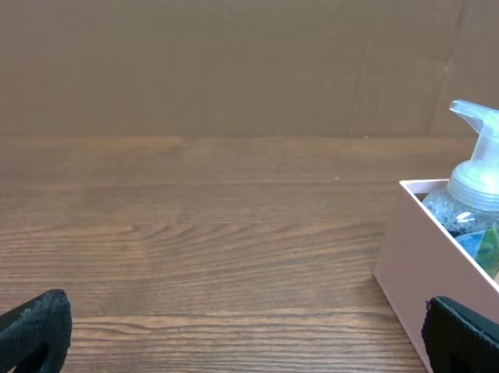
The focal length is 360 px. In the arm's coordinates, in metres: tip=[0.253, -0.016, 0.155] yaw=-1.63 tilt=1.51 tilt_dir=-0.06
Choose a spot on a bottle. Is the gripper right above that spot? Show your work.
Bottle: pixel (475, 207)
Going straight down, the gripper lands: below the picture
Gap right in the picture ≈ 0.157 m
Gap up in the picture ≈ 0.140 m
Picture right, in the arm's axes = (cos(yaw), sin(yaw)) = (cos(-1.63), sin(-1.63)) = (-0.059, -0.998)
Picture up, in the arm's axes = (-sin(yaw), cos(yaw)) = (0.998, -0.059)
Move = gap right * picture right + gap up * picture up = 0.157 * (-0.059, -0.998) + 0.140 * (0.998, -0.059) = (0.130, -0.165) m
New position = tip + move = (0.253, -0.016) + (0.130, -0.165) = (0.383, -0.181) m
Distance to move = sqrt(0.130^2 + (-0.165)^2) = 0.210 m
Lined up (within 0.02 m)? 0.210 >= 0.02, so no
